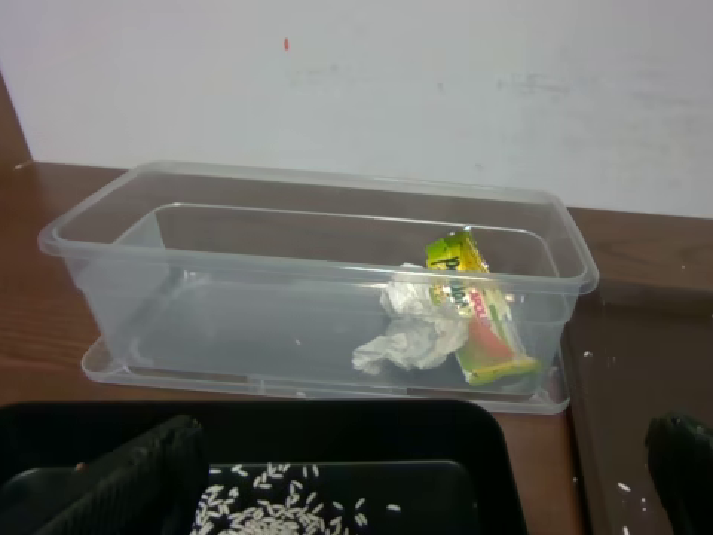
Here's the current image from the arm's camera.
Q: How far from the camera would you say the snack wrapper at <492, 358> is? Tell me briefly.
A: The depth is 304mm.
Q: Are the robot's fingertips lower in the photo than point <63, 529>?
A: No.
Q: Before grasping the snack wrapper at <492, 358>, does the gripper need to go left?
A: No.
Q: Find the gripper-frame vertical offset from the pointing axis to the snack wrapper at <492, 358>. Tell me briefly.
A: It's 112mm down in the gripper's frame.
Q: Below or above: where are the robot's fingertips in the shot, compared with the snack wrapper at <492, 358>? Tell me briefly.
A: In the shot, the robot's fingertips are below the snack wrapper at <492, 358>.
